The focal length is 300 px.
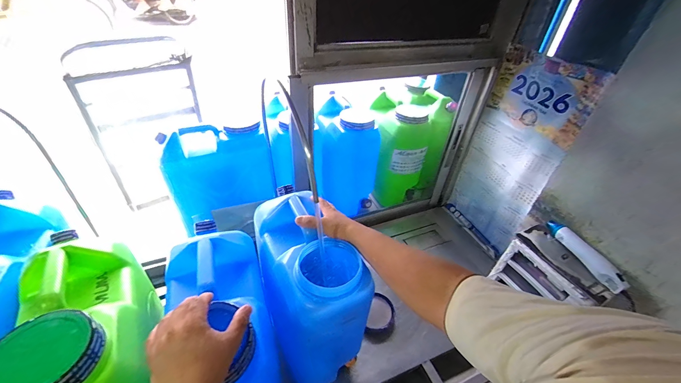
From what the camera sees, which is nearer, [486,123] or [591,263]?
[591,263]

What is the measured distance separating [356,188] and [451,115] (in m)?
0.453

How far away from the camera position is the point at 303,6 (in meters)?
0.651

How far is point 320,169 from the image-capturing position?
107.0 centimetres

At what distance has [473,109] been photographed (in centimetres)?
98.7

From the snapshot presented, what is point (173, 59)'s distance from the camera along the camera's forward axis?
1061 millimetres

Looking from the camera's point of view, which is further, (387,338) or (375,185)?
(375,185)

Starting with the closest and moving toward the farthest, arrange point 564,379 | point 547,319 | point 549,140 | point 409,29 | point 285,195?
point 564,379, point 547,319, point 285,195, point 549,140, point 409,29

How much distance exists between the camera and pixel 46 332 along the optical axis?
1.258 feet

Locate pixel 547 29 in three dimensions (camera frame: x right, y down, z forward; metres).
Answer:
(0.972, -0.763, 1.392)

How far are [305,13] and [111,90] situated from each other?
2.559 ft

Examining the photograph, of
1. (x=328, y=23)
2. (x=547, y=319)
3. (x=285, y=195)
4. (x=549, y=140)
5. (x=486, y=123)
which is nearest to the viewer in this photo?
(x=547, y=319)

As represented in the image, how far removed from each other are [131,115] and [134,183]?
0.270 m

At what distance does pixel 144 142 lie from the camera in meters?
1.148

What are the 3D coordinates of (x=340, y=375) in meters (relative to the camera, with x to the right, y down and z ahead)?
(-0.001, 0.460, 0.741)

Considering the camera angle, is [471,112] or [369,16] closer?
[471,112]

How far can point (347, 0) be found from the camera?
1169mm

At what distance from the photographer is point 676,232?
0.576 metres

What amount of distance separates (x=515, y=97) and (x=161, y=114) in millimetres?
1243

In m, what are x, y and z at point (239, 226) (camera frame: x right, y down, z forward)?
(-0.326, 0.113, 0.955)

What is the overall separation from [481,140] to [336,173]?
0.518 meters

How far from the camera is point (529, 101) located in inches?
32.98

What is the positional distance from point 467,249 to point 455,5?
80.7cm
